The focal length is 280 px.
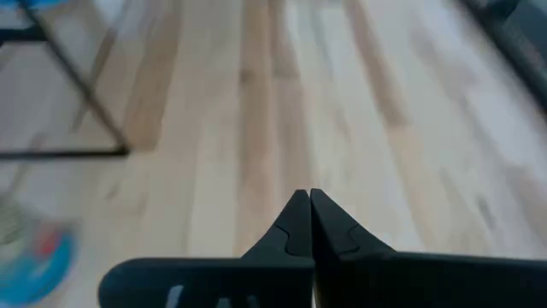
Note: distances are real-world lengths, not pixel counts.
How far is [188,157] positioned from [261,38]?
0.769 ft

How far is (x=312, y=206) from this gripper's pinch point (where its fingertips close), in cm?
2.1

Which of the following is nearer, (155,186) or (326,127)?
(155,186)

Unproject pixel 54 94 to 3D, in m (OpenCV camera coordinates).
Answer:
(-0.280, -0.078, 0.341)

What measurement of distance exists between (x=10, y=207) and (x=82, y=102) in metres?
0.143

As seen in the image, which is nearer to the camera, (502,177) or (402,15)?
(502,177)

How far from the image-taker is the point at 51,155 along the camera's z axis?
0.295 meters

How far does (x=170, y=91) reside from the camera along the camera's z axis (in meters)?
0.356

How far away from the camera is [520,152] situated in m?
0.335

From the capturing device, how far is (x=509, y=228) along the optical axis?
0.920ft

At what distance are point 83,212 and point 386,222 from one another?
0.297 m

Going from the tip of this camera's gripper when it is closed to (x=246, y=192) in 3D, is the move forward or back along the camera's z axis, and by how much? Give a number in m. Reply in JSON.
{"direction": "forward", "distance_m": 0.176}

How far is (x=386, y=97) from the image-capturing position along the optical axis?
0.374 m

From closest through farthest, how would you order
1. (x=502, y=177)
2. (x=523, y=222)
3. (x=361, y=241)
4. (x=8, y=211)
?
(x=361, y=241)
(x=8, y=211)
(x=523, y=222)
(x=502, y=177)

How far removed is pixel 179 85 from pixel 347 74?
232 mm

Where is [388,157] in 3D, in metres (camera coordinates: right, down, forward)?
(0.127, 0.001, 0.319)

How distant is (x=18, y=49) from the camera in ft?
1.252

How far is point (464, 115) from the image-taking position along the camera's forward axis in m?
0.364

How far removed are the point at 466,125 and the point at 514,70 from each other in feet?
0.499

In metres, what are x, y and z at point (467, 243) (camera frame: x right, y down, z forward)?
(0.186, 0.085, 0.270)

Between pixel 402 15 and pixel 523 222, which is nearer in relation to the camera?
pixel 523 222

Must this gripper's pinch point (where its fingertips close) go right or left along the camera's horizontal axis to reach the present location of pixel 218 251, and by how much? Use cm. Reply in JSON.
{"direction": "left", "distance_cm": 6.6}

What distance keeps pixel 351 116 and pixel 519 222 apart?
0.208m

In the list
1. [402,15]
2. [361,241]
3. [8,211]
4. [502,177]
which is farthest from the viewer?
[402,15]

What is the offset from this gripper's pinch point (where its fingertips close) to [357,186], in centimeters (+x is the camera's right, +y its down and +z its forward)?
(7.4, 1.3, 18.8)

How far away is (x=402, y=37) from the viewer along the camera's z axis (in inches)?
17.82

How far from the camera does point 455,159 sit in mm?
324
